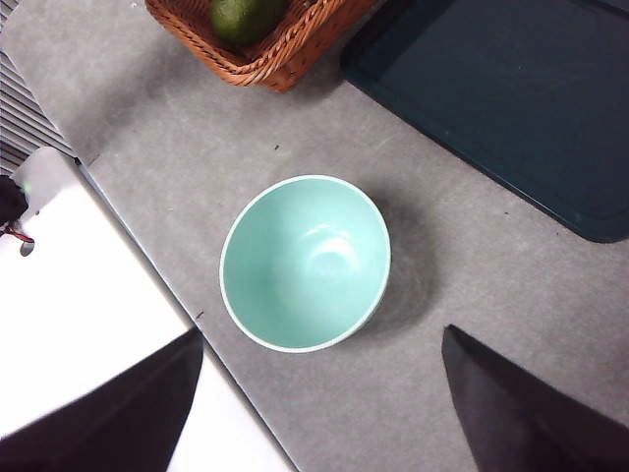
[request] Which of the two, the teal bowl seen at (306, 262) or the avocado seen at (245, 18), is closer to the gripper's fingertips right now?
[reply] The teal bowl.
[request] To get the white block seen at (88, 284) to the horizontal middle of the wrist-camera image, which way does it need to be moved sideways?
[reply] Right.
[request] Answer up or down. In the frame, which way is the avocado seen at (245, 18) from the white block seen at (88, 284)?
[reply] Up.
